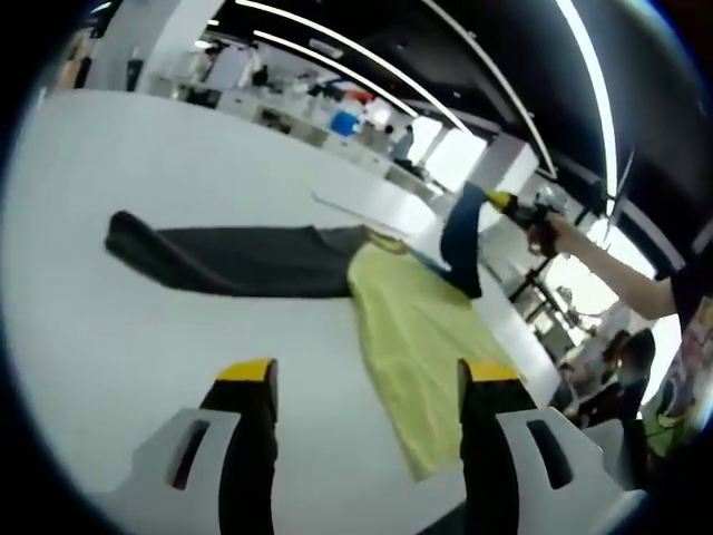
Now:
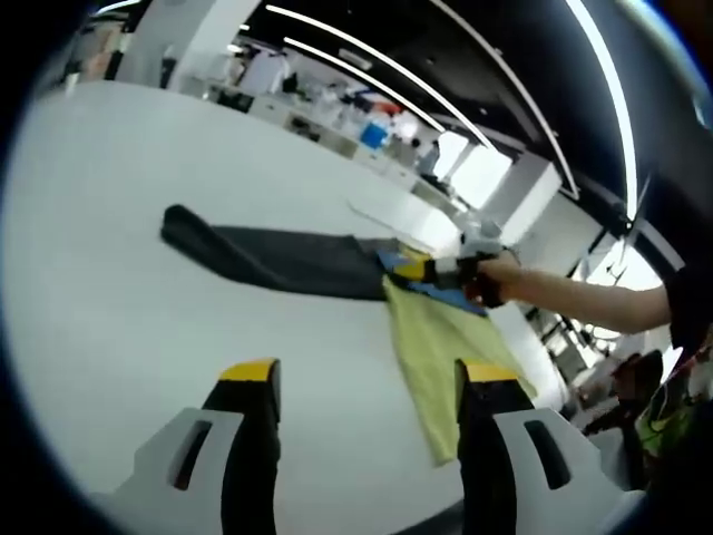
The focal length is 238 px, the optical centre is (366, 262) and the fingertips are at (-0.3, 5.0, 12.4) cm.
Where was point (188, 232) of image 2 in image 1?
[133, 240]
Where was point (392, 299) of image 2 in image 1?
[359, 294]
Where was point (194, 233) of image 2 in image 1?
[139, 241]
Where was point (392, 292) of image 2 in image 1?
[359, 286]
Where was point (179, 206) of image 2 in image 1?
[124, 212]
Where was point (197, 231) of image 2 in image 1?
[142, 238]
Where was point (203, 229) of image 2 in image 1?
[147, 235]
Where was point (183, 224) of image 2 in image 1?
[127, 232]
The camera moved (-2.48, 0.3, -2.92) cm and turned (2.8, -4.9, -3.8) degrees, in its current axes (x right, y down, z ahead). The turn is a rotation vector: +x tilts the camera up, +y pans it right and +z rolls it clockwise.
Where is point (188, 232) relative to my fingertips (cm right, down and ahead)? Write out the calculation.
Same point in image 1: (133, 240)
Lens distortion: too large to triangulate
Depth ≈ 20.3 cm
Right of the camera ≈ -19.3 cm
Down from the camera ≈ -3.2 cm
Offset = (right, down, depth) - fingertips = (-19.3, -3.2, 20.3) - (-0.3, 5.0, 12.4) = (-19.0, -8.2, 7.9) cm
Would the fingertips close on that exact spot? no
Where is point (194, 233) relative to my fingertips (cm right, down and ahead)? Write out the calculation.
Same point in image 1: (139, 241)
Lens distortion: too large to triangulate
Depth ≈ 20.7 cm
Right of the camera ≈ -18.7 cm
Down from the camera ≈ -3.1 cm
Offset = (right, down, depth) - fingertips = (-18.7, -3.1, 20.7) - (-0.3, 5.0, 12.4) = (-18.4, -8.1, 8.3) cm
Would the fingertips close on that exact spot? no
